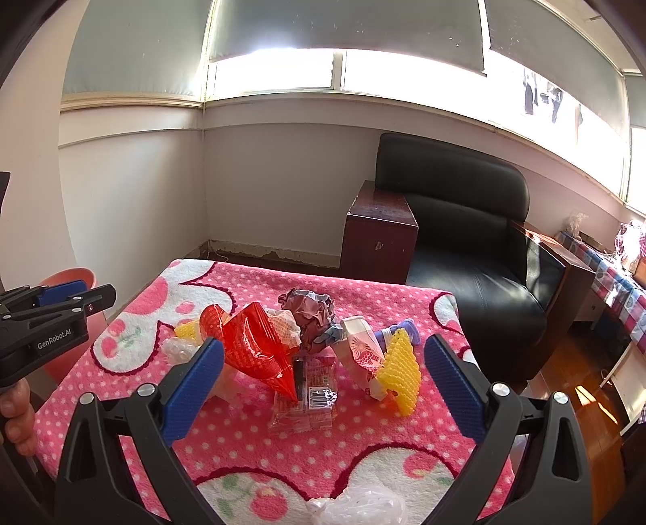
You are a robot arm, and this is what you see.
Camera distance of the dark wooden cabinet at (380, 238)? roughly 59.7 centimetres
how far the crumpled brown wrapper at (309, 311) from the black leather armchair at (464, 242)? roughly 95.6 centimetres
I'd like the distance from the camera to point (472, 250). roughly 95.8 centimetres
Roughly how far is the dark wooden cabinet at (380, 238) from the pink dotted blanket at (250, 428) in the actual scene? roughly 50.7 centimetres
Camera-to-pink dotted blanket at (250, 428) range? roughly 19.0 centimetres
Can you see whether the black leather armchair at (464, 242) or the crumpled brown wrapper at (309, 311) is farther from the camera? the black leather armchair
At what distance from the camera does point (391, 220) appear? roughly 58.9 centimetres
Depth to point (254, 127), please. roughly 116.7 centimetres
